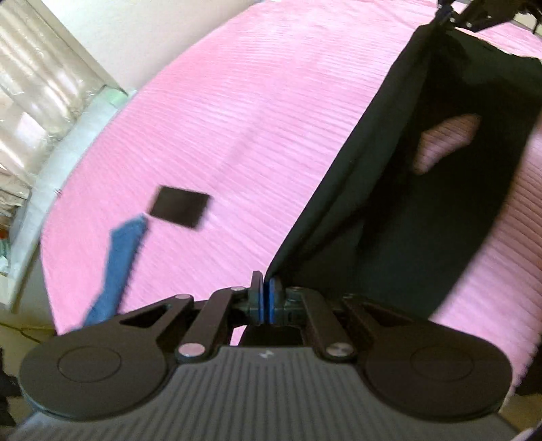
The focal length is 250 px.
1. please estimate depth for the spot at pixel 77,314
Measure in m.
~0.481 m
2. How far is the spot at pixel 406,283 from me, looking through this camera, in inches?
~11.4 in
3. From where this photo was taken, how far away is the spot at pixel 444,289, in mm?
~267 mm
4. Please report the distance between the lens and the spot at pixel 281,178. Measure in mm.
~437 mm
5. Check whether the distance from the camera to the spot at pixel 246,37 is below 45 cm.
no
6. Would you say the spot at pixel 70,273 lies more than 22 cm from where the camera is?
yes
